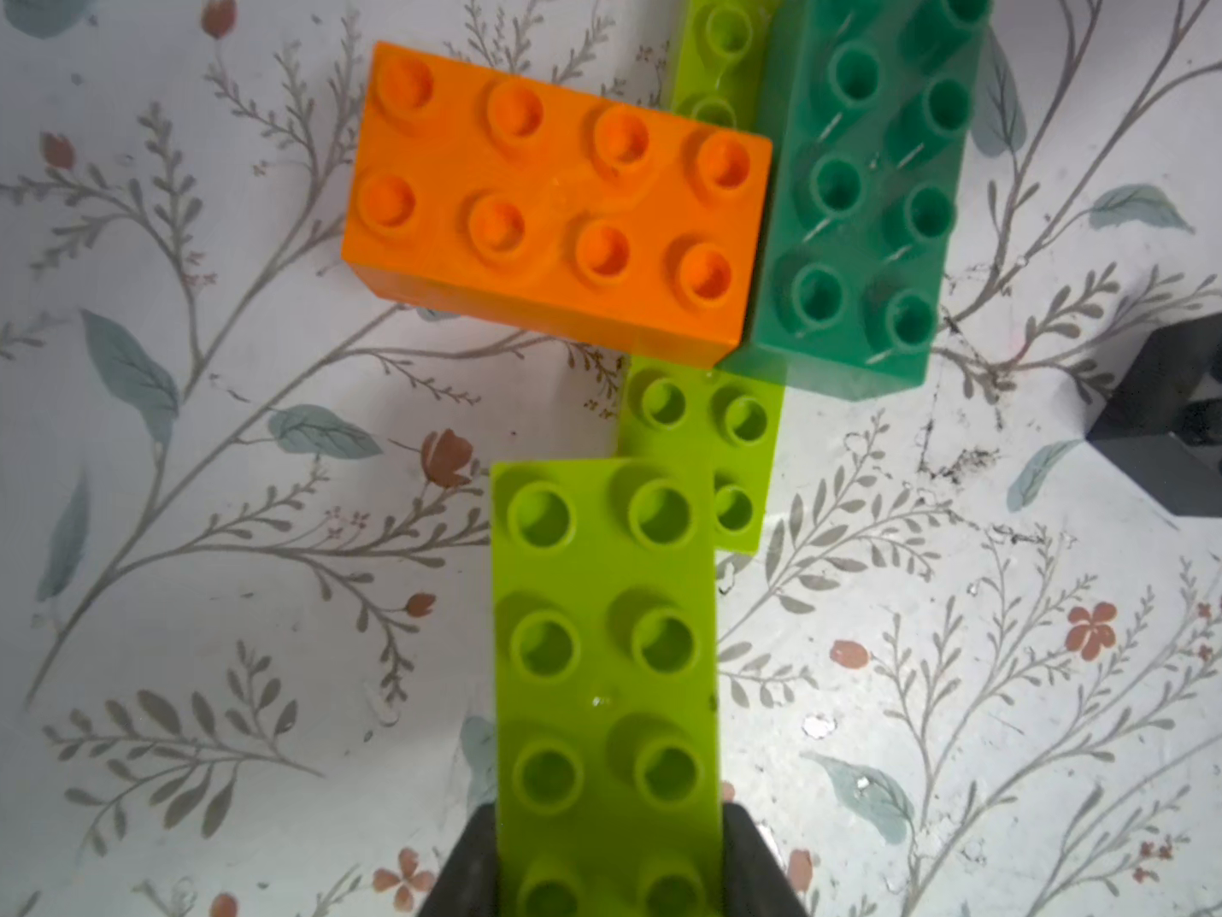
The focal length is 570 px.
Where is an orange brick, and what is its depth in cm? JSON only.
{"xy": [559, 213], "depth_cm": 9.2}
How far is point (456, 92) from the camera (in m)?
0.091
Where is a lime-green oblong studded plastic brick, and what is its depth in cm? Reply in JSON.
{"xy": [608, 675], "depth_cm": 7.5}
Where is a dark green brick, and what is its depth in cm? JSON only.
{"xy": [859, 196], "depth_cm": 8.9}
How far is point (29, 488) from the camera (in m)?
0.117
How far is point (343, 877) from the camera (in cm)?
12.5
